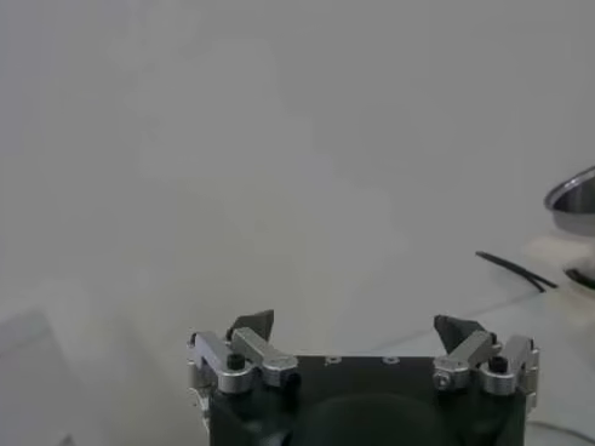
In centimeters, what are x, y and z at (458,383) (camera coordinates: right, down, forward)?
(6.1, 6.1, 14.6)

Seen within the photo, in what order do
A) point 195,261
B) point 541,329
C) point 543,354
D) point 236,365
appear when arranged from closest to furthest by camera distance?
point 236,365, point 543,354, point 541,329, point 195,261

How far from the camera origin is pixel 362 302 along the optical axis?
0.70m

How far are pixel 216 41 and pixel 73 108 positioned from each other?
0.887 ft

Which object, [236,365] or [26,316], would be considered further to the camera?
[26,316]

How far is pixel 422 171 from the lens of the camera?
65.2 cm

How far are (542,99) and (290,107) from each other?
0.41 m

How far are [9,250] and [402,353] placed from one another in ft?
2.38

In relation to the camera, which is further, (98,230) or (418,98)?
(98,230)

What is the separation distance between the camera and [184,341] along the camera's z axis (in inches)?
29.56

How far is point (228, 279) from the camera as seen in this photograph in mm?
721

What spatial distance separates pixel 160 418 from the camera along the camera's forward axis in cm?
78.5

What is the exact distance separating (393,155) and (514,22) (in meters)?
0.28

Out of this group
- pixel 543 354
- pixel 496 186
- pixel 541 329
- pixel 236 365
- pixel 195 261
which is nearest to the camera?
pixel 236 365

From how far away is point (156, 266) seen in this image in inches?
28.83

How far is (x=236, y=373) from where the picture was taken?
153 mm

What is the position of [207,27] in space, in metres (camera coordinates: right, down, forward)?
(-0.144, -0.317, 0.661)

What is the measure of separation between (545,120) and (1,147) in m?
0.92

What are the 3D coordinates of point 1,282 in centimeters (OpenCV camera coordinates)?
(-53.7, 10.9, 77.3)

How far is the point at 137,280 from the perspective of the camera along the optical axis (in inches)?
29.19

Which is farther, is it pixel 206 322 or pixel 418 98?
pixel 206 322

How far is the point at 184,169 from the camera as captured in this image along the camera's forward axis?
699 millimetres

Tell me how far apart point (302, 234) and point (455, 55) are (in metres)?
0.39
